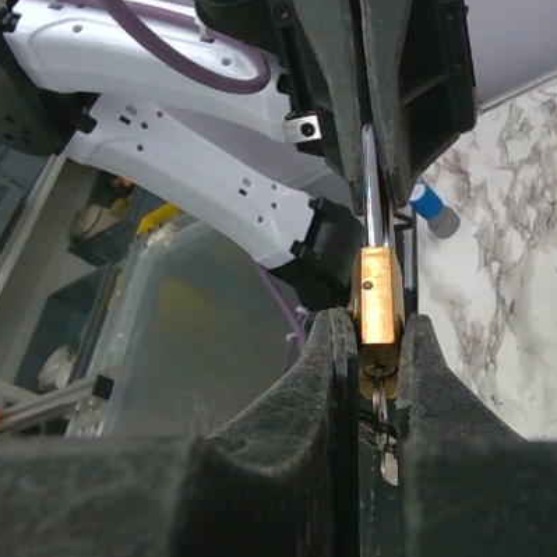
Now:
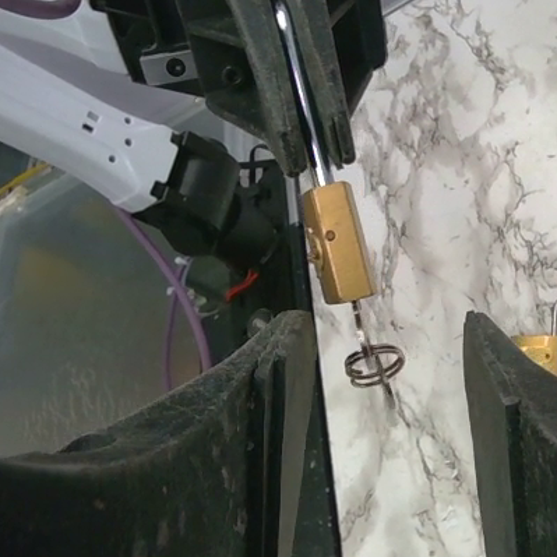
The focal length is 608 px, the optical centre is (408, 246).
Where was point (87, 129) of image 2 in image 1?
[242, 193]
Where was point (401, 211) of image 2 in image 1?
[511, 289]
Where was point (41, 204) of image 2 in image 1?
[185, 241]
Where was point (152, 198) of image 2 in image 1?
[291, 256]
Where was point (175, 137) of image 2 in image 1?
[312, 202]
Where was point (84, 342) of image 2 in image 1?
[209, 373]
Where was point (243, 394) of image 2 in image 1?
on the gripper
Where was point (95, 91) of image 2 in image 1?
[245, 148]
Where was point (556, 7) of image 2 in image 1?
out of view
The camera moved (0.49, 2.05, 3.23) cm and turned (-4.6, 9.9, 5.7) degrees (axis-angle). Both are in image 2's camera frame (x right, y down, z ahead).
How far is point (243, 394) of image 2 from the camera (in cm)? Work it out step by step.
Same point in image 1: it moves with the camera, so can't triangulate
Depth ≈ 9.4 cm
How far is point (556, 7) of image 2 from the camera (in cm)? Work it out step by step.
Same point in image 1: out of view, so can't triangulate
Depth ≈ 56.5 cm
